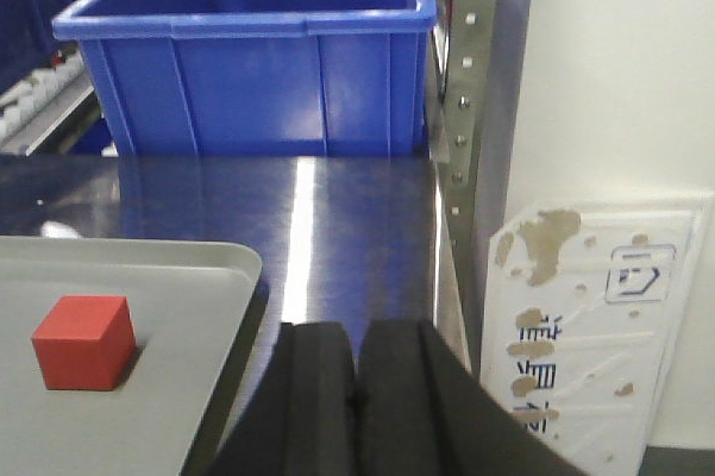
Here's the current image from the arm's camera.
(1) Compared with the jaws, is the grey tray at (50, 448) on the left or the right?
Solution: left
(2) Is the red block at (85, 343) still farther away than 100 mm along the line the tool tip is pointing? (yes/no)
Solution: yes
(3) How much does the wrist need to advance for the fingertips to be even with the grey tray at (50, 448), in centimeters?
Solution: 12.9 cm
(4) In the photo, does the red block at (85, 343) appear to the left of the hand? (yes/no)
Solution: yes
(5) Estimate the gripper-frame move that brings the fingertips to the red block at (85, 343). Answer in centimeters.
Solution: left 13.6 cm, then down 10.5 cm, then forward 15.8 cm
